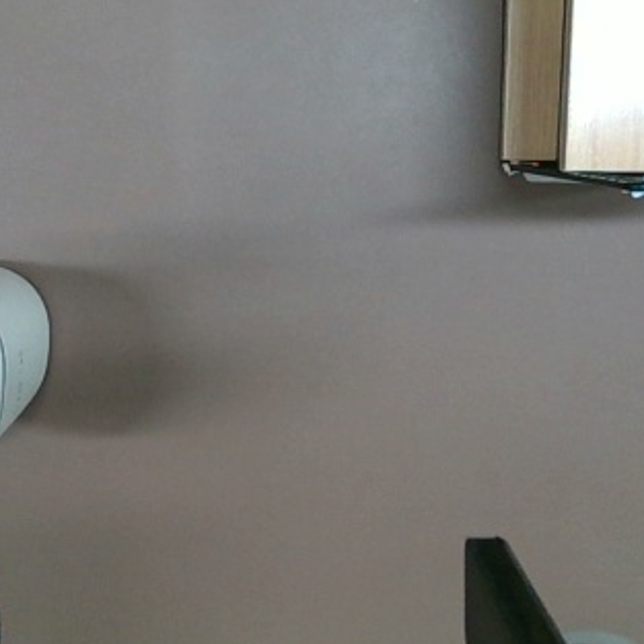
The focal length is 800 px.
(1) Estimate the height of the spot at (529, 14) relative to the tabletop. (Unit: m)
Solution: 0.023 meters.
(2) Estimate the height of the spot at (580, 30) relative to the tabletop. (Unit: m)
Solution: 0.158 meters.
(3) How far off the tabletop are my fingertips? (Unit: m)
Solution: 0.479 meters.
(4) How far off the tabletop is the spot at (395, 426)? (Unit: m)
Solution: 0.000 meters.
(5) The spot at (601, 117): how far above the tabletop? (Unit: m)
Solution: 0.158 meters.
